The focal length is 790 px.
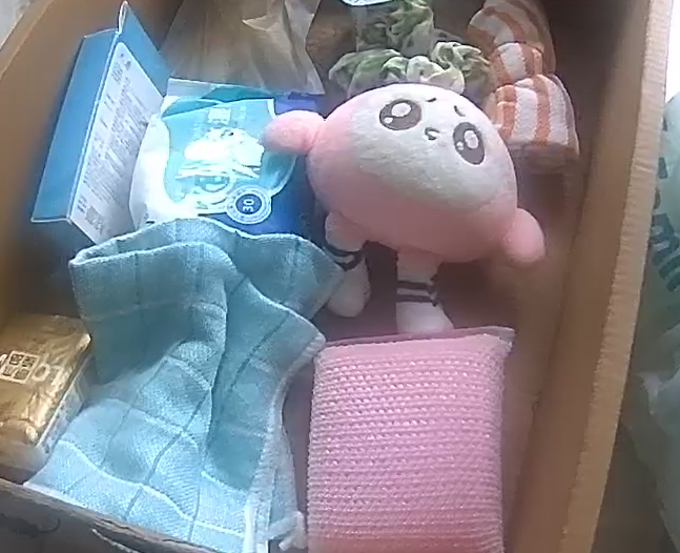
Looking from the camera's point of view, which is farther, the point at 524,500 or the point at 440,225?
the point at 440,225

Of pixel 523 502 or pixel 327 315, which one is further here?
pixel 327 315

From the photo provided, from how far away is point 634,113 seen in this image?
307 millimetres

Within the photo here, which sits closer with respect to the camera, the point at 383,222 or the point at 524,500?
the point at 524,500

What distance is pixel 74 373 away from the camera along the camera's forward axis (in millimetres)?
342

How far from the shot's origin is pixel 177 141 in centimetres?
37.4

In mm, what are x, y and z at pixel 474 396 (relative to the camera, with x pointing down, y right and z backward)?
(48, 55, -313)

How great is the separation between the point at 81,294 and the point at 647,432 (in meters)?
0.24

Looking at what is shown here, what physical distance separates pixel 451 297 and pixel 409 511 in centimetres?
11.2

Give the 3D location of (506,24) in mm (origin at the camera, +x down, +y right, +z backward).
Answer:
(-142, 88, -413)

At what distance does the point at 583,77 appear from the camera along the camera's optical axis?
413mm

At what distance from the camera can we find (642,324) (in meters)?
0.30

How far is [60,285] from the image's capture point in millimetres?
395

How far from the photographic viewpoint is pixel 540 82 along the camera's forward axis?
39.3 centimetres

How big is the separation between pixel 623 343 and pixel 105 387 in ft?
0.74

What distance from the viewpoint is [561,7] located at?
44.0 cm

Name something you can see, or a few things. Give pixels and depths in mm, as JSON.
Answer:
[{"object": "cardboard box", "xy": [618, 298], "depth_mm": 260}, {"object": "orange striped cloth", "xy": [529, 87], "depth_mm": 391}, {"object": "pink plush doll", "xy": [418, 171], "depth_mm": 334}, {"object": "blue carton", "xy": [98, 119], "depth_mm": 362}, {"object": "gold packet", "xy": [19, 392], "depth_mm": 327}, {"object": "green scrunchie", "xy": [403, 45], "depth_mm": 406}]

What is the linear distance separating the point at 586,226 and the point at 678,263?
0.204 ft
